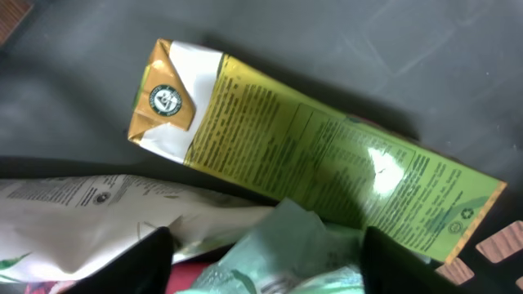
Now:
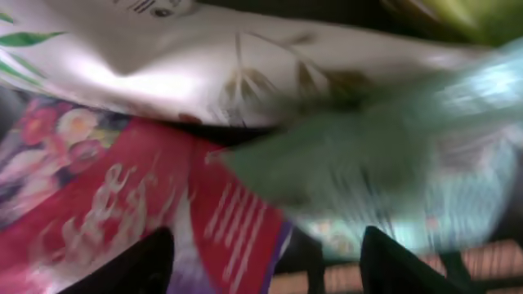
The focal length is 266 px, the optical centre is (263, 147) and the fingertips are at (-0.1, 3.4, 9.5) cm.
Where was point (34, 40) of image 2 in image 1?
[11, 263]
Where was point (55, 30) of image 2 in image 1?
[24, 253]
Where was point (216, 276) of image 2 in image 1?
out of view
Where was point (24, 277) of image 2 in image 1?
out of view
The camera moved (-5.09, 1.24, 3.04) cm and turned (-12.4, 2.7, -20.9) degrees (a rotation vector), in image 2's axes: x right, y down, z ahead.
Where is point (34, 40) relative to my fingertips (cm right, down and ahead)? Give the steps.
Same point in image 1: (11, 263)
Lens distortion: small
Without the rotation = (11, 263) rotated by (12.4, -2.7, 20.9) degrees = (-20, 106)
Disparity in y = 106 - 40 = 66 px
Pixels from centre = 106 - 147 = -41 px
Depth = (focal length * move down - pixels from centre * move ahead) / disparity = (266 * 1.24 - (-41) * 3.04) / 66 = (329.84 - (-124.64)) / 66 = 454.48 / 66 = 6.9 cm
Right of the camera = (x - centre x) * depth / focal length = (34 - 263) * 6.9 / 266 = -5.9 cm
Down from the camera = (y - centre y) * depth / focal length = (40 - 147) * 6.9 / 266 = -2.8 cm
From the fingertips = (right, down, depth) - fingertips = (-5.9, -2.8, 6.9) - (-0.1, 3.4, 9.5) = (-5.8, -6.2, -2.6) cm
Would closing now pinch that exact spot? no
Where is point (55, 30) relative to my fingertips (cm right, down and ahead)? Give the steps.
Same point in image 1: (24, 253)
Lens distortion: small
Without the rotation = (24, 253) rotated by (12.4, -2.7, 20.9) degrees = (-5, 101)
Disparity in y = 101 - 30 = 71 px
Pixels from centre = 101 - 147 = -46 px
Depth = (focal length * move down - pixels from centre * move ahead) / disparity = (266 * 1.24 - (-46) * 3.04) / 71 = (329.84 - (-139.84)) / 71 = 469.68 / 71 = 6.6 cm
Right of the camera = (x - centre x) * depth / focal length = (55 - 263) * 6.6 / 266 = -5.2 cm
Down from the camera = (y - centre y) * depth / focal length = (30 - 147) * 6.6 / 266 = -2.9 cm
From the fingertips = (right, down, depth) - fingertips = (-5.2, -2.9, 6.6) - (-0.1, 3.4, 9.5) = (-5.1, -6.3, -2.9) cm
Would closing now pinch that exact spot? no
